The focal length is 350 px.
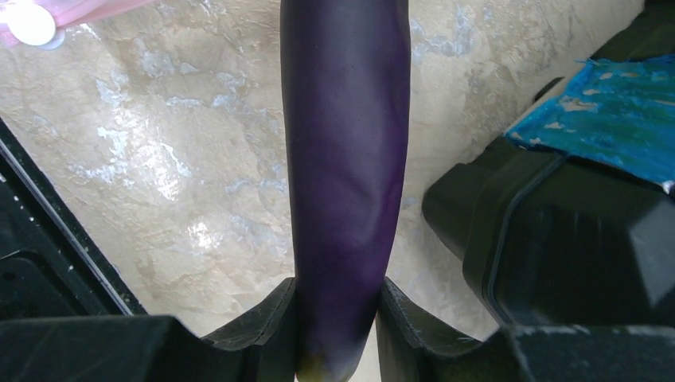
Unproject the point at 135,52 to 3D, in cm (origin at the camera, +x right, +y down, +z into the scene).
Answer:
(-12.0, -8.3, 19.8)

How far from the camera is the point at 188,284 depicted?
0.804ft

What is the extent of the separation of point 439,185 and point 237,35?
0.567 feet

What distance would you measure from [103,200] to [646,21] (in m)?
0.401

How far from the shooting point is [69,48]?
7.46 inches

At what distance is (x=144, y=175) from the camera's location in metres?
0.218

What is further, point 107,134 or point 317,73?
point 107,134

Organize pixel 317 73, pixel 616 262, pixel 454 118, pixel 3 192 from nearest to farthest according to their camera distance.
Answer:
pixel 317 73
pixel 616 262
pixel 3 192
pixel 454 118

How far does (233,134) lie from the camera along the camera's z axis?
0.224 m

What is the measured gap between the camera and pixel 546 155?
0.547 feet

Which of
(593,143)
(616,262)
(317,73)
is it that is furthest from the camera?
(593,143)

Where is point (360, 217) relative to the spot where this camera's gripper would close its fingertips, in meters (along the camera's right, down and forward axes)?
(0.007, -0.029, -0.038)

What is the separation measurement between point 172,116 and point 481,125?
0.723 ft

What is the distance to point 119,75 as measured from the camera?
199 mm

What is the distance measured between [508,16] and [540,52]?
0.041 metres

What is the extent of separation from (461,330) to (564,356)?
327 millimetres

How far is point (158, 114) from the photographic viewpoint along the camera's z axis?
0.689 ft

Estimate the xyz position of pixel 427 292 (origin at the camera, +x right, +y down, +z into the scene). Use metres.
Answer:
(0.073, 0.085, 0.302)

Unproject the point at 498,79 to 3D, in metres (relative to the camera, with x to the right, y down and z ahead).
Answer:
(0.118, -0.088, 0.261)

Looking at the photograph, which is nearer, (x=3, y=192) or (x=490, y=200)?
(x=490, y=200)

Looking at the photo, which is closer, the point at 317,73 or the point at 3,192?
the point at 317,73

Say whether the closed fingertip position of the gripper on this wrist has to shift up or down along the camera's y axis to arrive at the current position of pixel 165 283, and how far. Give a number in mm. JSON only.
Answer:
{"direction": "down", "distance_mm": 26}

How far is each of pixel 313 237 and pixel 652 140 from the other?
14.3cm

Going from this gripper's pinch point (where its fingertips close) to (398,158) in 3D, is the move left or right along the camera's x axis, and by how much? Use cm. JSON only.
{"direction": "right", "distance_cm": 2.0}

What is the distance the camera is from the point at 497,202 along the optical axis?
6.57 inches

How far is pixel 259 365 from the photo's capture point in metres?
0.066

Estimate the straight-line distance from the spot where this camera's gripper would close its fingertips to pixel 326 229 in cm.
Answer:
4.6
